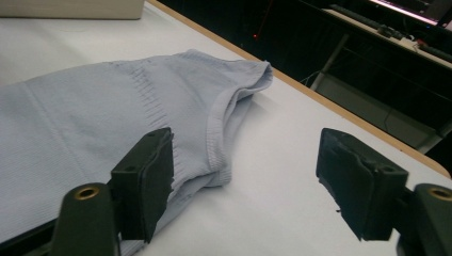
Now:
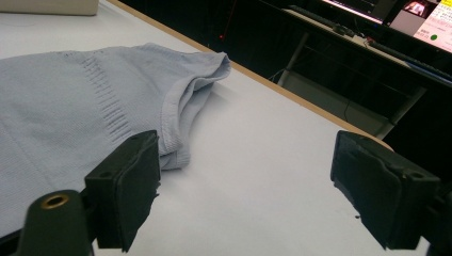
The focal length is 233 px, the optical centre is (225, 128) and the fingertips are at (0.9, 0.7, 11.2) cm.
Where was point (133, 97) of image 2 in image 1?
[179, 112]
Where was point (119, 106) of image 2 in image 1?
[167, 120]
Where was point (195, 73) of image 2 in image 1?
[238, 83]
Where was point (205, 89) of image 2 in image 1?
[246, 99]
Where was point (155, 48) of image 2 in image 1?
[197, 56]
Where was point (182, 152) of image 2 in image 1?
[226, 170]
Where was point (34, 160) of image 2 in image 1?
[88, 174]
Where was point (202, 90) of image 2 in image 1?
[243, 100]
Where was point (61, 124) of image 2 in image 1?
[112, 138]
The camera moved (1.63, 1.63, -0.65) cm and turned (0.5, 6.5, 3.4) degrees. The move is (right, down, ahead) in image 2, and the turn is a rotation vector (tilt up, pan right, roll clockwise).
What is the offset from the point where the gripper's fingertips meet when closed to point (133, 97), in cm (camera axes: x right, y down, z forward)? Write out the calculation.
Same point in image 1: (179, 112)
Lens distortion: small
With the camera's turn undone = (179, 112) rotated by (-0.5, -6.5, -3.4) degrees = (150, 117)
Shift in y = 117 − 97 = 20 px
Pixels from centre = 117 − 128 = -11 px
Depth = (focal length × move down − pixels from centre × move ahead) / shift = (233 × 1.63 − (-11) × (-0.65)) / 20 = (379.79 − 7.15) / 20 = 372.64 / 20 = 18.6 cm
Right of the camera = (x − centre x) × depth / focal length = (133 − 225) × 18.6 / 233 = -7.3 cm
Down from the camera = (y − centre y) × depth / focal length = (97 − 128) × 18.6 / 233 = -2.5 cm
Offset = (right, down, depth) − fingertips = (-7.3, -2.5, 18.6) − (0.9, 0.7, 11.2) = (-8.2, -3.2, 7.4) cm
Between the fingers? no
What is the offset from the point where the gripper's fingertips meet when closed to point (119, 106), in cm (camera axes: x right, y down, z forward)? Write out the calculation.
Same point in image 1: (167, 120)
Lens distortion: small
With the camera's turn undone = (167, 120) rotated by (-0.5, -6.5, -3.4) degrees = (138, 126)
Shift in y = 126 − 106 = 20 px
Pixels from centre = 126 − 128 = -2 px
Depth = (focal length × move down − pixels from centre × move ahead) / shift = (233 × 1.63 − (-2) × (-0.65)) / 20 = (379.79 − 1.3) / 20 = 378.49 / 20 = 18.9 cm
Right of the camera = (x − centre x) × depth / focal length = (119 − 225) × 18.9 / 233 = -8.6 cm
Down from the camera = (y − centre y) × depth / focal length = (106 − 128) × 18.9 / 233 = -1.8 cm
Offset = (right, down, depth) − fingertips = (-8.6, -1.8, 18.9) − (0.9, 0.7, 11.2) = (-9.5, -2.5, 7.7) cm
Between the fingers? no
